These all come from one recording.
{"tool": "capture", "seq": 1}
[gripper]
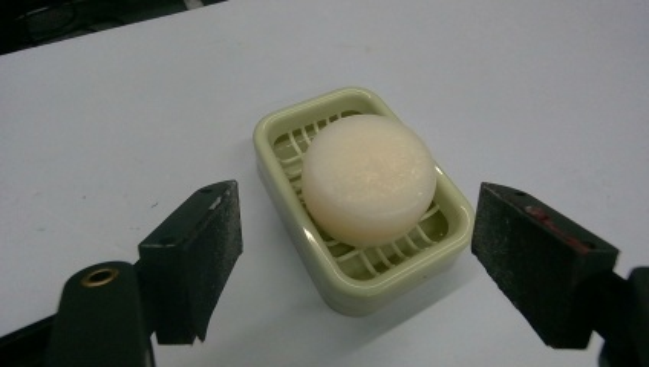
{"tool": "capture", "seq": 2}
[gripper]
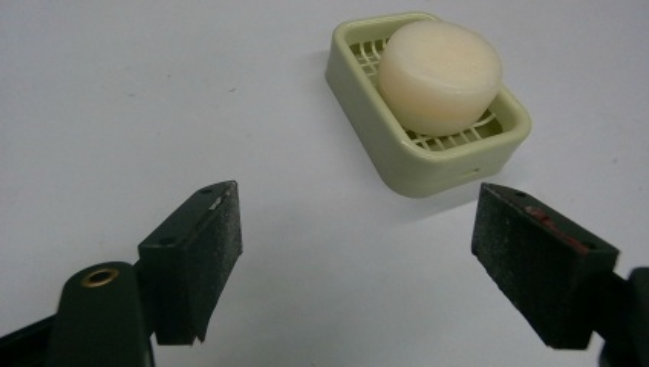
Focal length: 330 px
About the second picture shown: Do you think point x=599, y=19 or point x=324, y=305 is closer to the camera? Point x=324, y=305
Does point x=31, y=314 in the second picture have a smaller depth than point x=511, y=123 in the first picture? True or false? True
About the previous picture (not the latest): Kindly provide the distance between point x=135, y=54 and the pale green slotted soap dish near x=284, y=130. About 0.160 m
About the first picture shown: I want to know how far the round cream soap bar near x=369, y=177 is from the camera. About 0.153 m
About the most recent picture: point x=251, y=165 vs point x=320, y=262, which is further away Point x=251, y=165
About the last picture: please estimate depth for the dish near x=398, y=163 About 0.175 m
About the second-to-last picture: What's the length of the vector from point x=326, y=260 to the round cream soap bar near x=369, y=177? About 0.043 m
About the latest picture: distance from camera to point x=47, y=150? About 0.182 m
